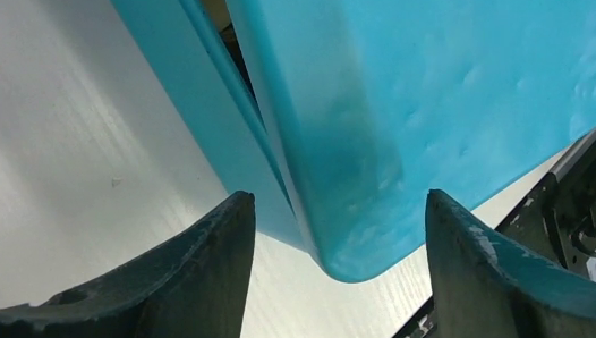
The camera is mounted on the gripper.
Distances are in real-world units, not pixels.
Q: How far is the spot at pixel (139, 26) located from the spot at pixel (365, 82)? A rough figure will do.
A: In the real scene, the spot at pixel (139, 26) and the spot at pixel (365, 82) are separated by 82mm, point to point.
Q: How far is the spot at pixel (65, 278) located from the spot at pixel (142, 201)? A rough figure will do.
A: In the real scene, the spot at pixel (65, 278) and the spot at pixel (142, 201) are separated by 35mm, point to point.
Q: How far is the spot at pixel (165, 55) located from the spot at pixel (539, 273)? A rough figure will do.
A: In the real scene, the spot at pixel (165, 55) and the spot at pixel (539, 273) are separated by 131mm, point to point.
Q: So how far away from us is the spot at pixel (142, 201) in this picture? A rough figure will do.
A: The spot at pixel (142, 201) sits 189mm from the camera.
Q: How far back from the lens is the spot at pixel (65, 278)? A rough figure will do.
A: The spot at pixel (65, 278) appears at a camera distance of 179mm.
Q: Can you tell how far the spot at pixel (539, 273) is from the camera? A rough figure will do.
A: Looking through the camera, the spot at pixel (539, 273) is about 82mm away.
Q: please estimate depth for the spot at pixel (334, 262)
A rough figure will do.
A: The range from the camera to the spot at pixel (334, 262) is 151mm.
